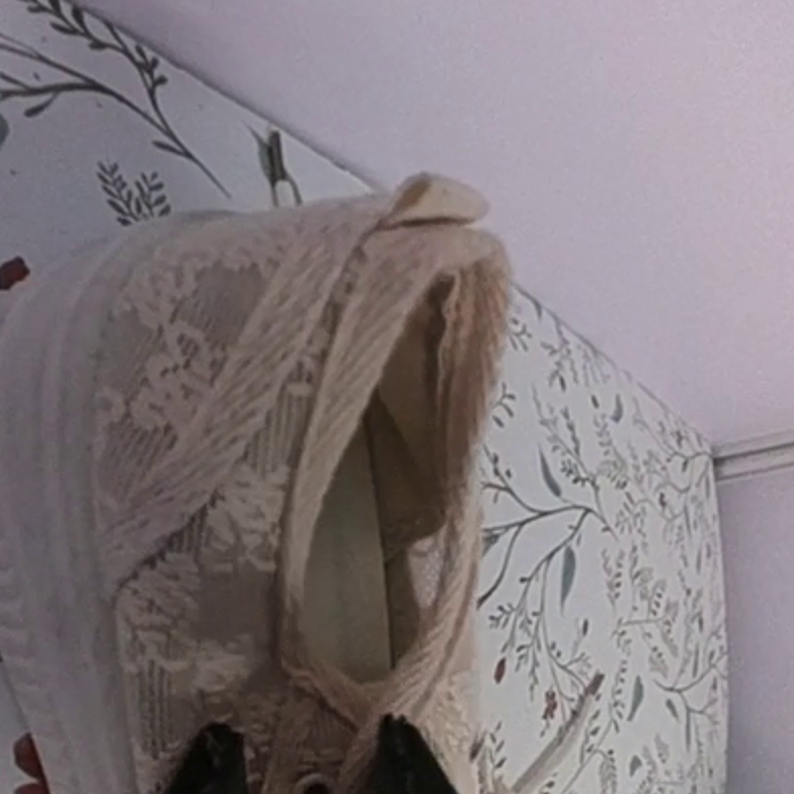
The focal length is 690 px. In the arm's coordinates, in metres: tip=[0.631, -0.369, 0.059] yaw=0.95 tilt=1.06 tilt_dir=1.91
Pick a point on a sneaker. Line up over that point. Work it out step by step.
Sneaker: at (221, 420)
Spot straight below the gripper: (309, 750)
Offset right in the picture ≈ -0.026 m
Offset up in the picture ≈ 0.043 m
Picture right, in the arm's axes = (cos(yaw), sin(yaw)) = (cos(0.95), sin(0.95)) = (0.582, 0.813)
Picture up, in the arm's axes = (-sin(yaw), cos(yaw)) = (-0.813, 0.582)
Move = offset right × picture right + offset up × picture up = -0.026 × (0.582, 0.813) + 0.043 × (-0.813, 0.582) = (-0.050, 0.004) m
Goal = tip + move = (0.631, -0.369) + (-0.050, 0.004) = (0.581, -0.365) m
Length of the move = √((-0.050)² + 0.004²) = 0.050 m
Lined up before moving (within 0.02 m)? 0.050 ≥ 0.02, so no
